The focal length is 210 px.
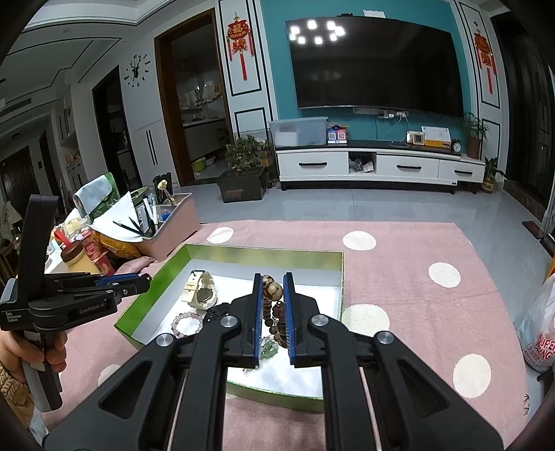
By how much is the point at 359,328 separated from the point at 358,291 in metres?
0.069

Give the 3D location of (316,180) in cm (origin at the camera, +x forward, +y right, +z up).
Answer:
(177.5, 35.9, 38.6)

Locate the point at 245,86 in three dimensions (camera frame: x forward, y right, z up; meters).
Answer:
(1.754, -0.283, 1.357)

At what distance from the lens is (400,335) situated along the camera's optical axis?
0.223 metres

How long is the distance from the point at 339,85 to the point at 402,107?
60.9 cm

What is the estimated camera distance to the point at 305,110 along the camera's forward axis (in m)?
1.777

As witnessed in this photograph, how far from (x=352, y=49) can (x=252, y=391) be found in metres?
2.165

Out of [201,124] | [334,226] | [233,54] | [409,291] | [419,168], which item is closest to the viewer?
[409,291]

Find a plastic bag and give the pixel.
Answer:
[538, 333]

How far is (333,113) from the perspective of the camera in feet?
5.647

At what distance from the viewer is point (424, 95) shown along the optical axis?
130.2 centimetres

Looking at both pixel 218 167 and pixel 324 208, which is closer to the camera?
pixel 324 208

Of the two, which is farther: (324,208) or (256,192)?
(256,192)

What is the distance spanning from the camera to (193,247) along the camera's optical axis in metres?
0.364

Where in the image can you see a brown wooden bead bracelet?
(272, 291)

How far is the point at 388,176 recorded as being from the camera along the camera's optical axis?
1.580 metres

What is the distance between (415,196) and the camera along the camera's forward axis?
1508 mm

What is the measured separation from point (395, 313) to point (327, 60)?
1.987 meters

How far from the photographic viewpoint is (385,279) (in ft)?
1.046
